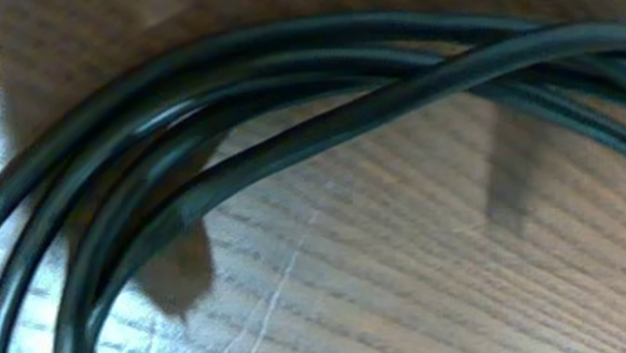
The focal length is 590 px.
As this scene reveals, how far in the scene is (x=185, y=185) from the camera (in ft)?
0.308

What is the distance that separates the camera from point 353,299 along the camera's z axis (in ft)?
0.377

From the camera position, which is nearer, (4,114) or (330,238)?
(4,114)

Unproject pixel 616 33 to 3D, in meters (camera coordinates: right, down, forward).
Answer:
(0.051, -0.024, 0.095)

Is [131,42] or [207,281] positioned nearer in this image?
[131,42]

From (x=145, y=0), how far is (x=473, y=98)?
0.180 feet

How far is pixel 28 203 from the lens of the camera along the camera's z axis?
0.302 feet

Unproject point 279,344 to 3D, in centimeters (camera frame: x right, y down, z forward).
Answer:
(-0.6, 3.3, 11.5)

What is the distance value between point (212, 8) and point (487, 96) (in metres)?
0.046

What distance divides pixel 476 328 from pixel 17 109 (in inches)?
3.84

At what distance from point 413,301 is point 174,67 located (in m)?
0.066

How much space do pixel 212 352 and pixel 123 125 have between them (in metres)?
0.048

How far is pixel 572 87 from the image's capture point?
0.326 ft

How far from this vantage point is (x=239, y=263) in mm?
105

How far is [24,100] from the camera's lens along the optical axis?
8.5 centimetres

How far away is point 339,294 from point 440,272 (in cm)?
2.1

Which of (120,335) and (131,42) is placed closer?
(131,42)

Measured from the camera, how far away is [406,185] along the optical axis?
0.106 meters

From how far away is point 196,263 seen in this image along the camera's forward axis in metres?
0.103

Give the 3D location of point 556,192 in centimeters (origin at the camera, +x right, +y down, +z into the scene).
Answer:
(4.9, 0.3, 11.5)

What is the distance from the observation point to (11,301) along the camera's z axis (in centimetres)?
9.6
